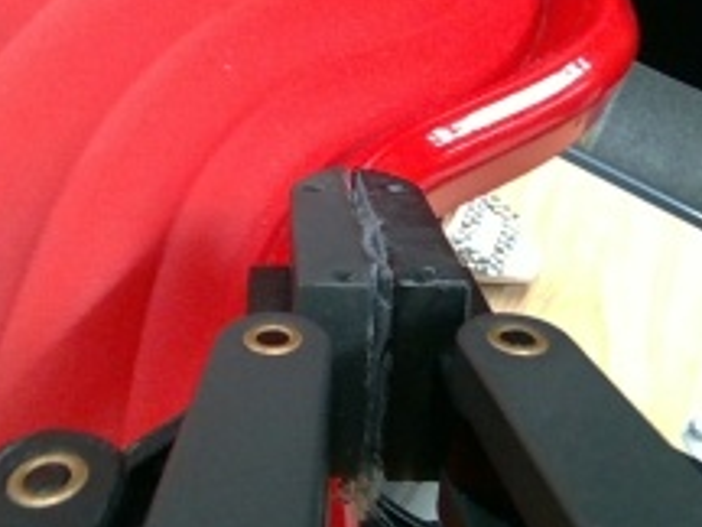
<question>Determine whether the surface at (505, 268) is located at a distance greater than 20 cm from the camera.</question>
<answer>Yes.</answer>
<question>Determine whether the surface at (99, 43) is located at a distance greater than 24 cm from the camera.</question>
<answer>No.</answer>
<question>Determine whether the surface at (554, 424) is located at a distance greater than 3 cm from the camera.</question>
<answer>Yes.</answer>
